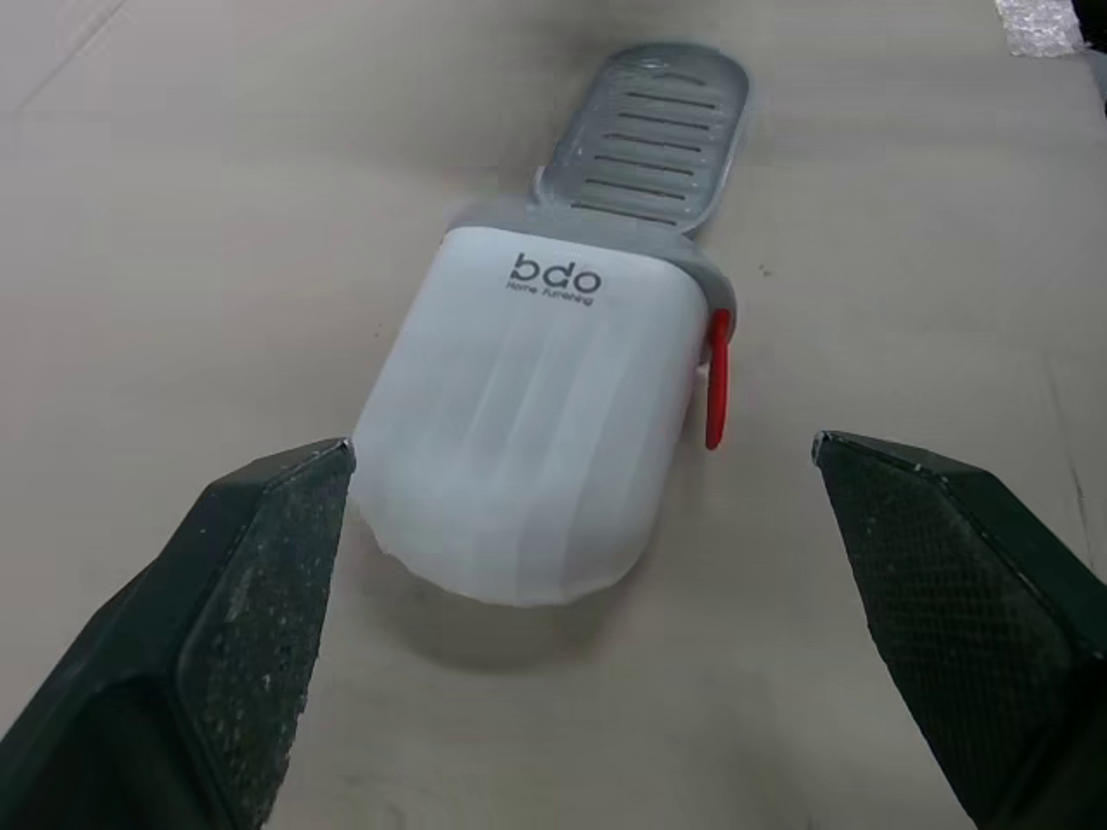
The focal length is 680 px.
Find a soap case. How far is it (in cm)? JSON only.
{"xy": [528, 434], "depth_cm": 12.1}
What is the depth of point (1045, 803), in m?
0.061
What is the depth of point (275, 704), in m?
0.071
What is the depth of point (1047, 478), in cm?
15.7
